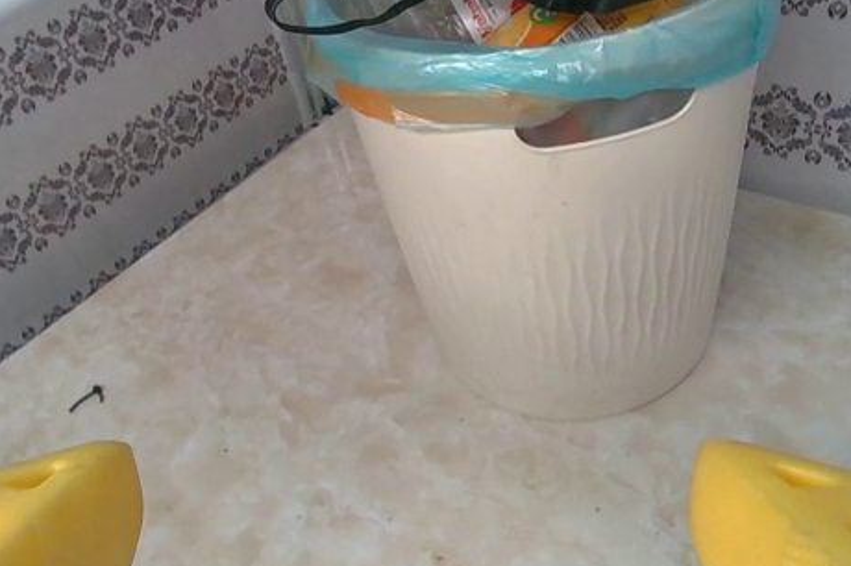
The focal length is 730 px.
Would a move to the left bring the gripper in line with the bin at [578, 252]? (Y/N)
N

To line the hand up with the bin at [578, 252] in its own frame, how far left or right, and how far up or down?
right: 9.3 cm, then down: 12.8 cm

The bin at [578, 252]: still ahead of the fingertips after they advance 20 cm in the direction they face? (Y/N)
Y

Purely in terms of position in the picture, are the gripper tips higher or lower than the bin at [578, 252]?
lower

